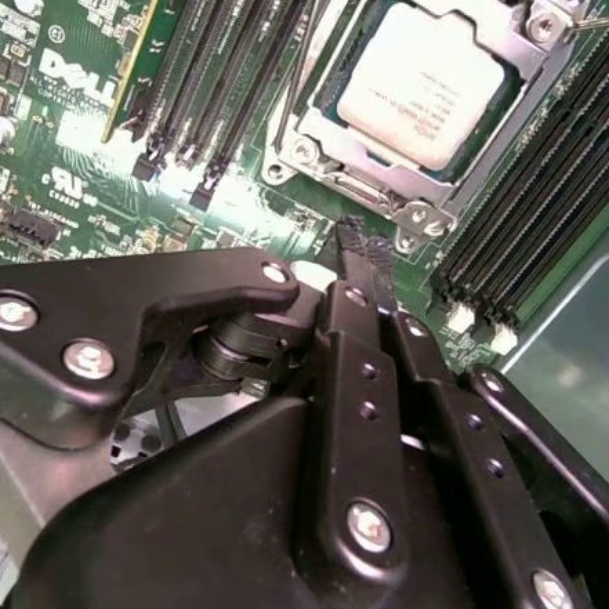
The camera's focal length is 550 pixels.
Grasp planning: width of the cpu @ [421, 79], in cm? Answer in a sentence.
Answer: It measures about 4 cm.
